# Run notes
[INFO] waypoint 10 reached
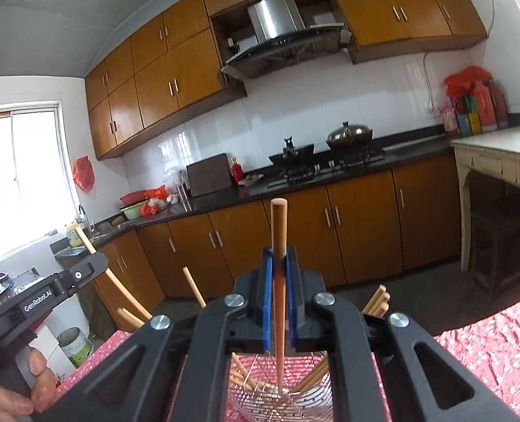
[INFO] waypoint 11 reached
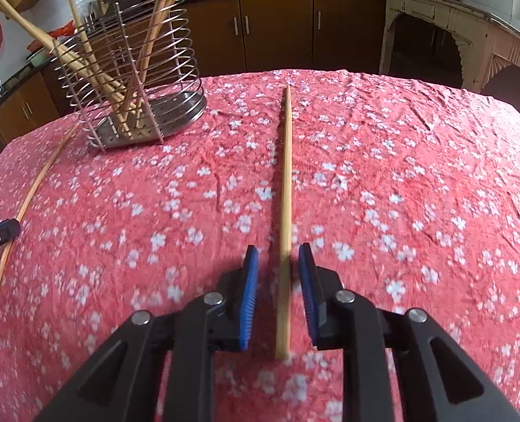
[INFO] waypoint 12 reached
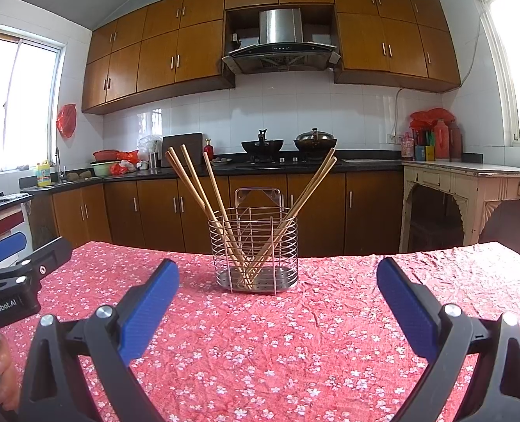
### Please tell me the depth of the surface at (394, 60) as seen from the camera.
roughly 1.34 m

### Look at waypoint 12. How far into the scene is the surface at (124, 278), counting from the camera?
roughly 0.43 m

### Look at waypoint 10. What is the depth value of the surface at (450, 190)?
roughly 1.04 m

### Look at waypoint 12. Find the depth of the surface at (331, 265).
roughly 0.47 m

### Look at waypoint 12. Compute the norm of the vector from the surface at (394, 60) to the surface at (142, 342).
roughly 2.03 m

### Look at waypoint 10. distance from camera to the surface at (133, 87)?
roughly 1.65 m

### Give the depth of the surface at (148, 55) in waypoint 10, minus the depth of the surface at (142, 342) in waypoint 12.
1.45 m

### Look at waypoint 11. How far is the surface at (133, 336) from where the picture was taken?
roughly 0.06 m

